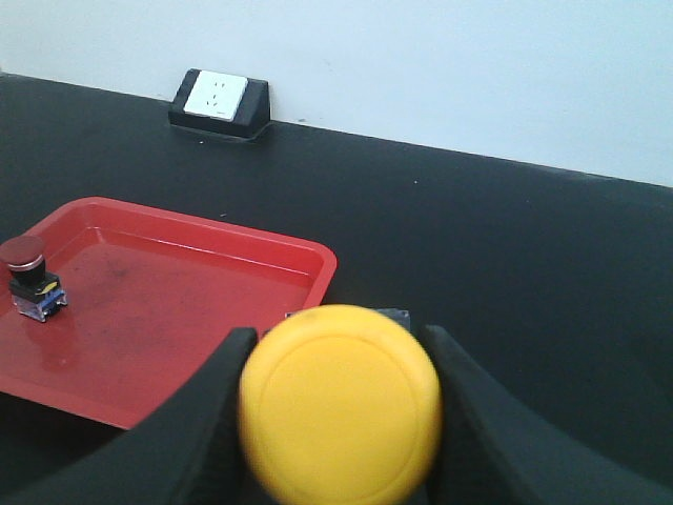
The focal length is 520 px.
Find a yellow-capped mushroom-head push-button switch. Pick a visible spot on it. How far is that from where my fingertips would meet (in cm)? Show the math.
Where the fingertips would meet: at (336, 365), depth ≈ 12.0 cm
Yellow-capped mushroom-head push-button switch: at (339, 416), depth ≈ 8.6 cm
Forward = object depth − fingertip depth = 8.6 − 12.0 = -3.4 cm
Right of the fingertips ≈ 0.0 cm
Down from the fingertips ≈ 0.0 cm
Distance = √(forward² + right² + down²) = √((-3.4)² + 0.0² + 0.0²) = 3.4 cm
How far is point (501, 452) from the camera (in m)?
0.068
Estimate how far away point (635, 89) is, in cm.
73.3
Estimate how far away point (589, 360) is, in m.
0.500
